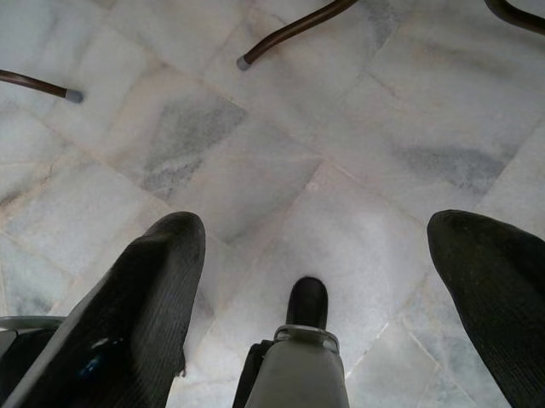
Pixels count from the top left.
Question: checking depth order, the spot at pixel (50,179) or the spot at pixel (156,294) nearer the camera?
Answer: The spot at pixel (156,294).

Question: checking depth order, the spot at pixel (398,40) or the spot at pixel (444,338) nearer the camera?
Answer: The spot at pixel (444,338).

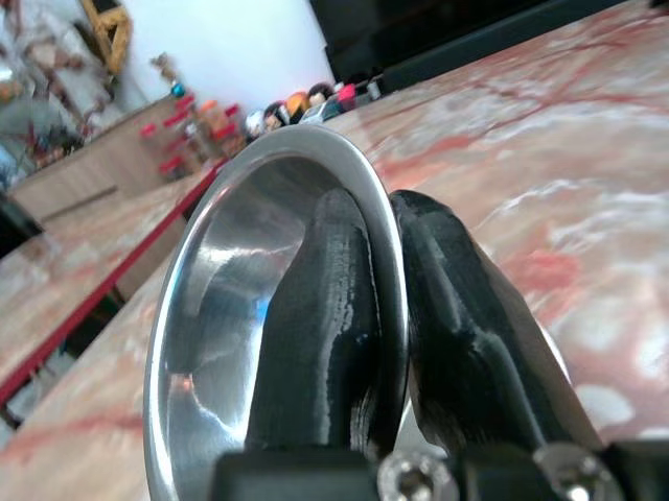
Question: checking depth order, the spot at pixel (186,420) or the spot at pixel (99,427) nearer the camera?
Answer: The spot at pixel (186,420).

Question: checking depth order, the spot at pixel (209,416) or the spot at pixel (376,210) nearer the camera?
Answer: The spot at pixel (376,210).

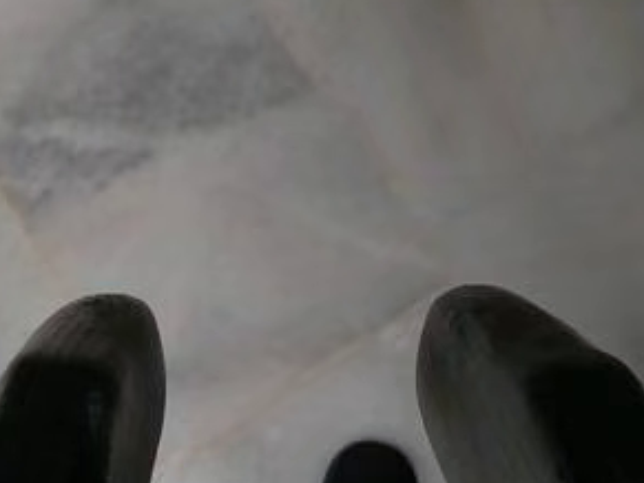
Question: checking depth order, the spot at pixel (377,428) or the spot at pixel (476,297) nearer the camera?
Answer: The spot at pixel (476,297).

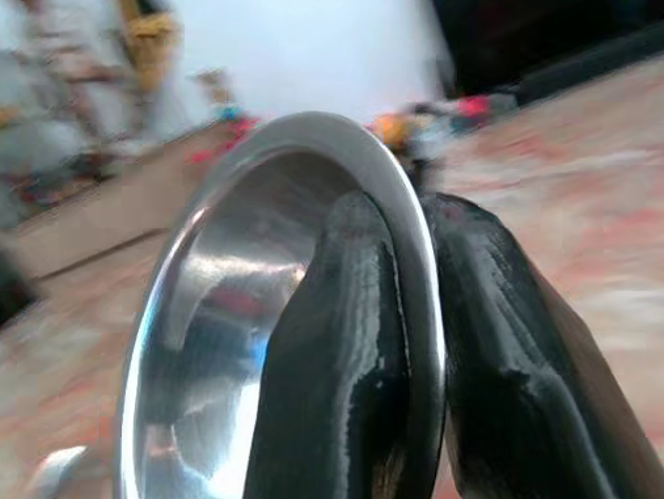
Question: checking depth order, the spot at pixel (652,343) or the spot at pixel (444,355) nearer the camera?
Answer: The spot at pixel (444,355).

